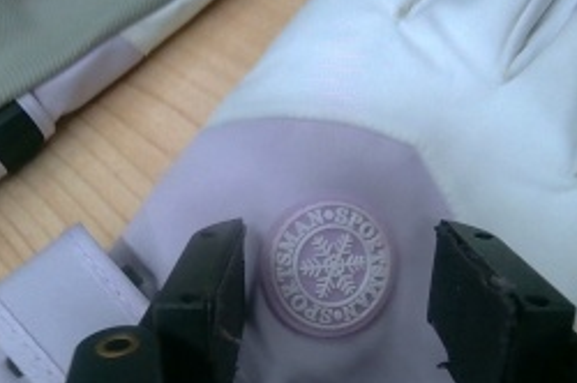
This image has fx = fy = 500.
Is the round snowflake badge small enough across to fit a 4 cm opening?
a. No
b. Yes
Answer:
b
